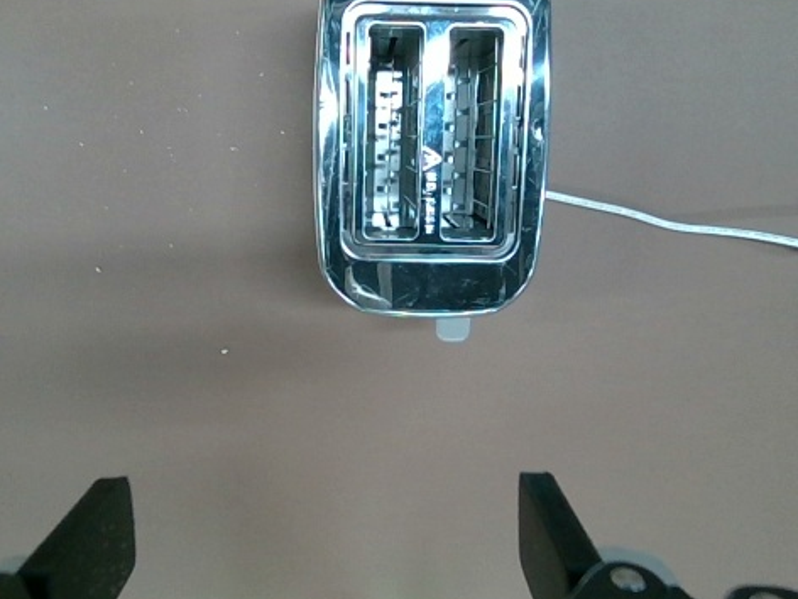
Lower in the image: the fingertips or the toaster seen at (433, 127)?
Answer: The fingertips.
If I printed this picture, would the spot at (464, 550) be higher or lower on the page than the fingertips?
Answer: Lower.
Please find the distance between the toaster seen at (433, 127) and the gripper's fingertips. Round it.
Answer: About 30 cm.
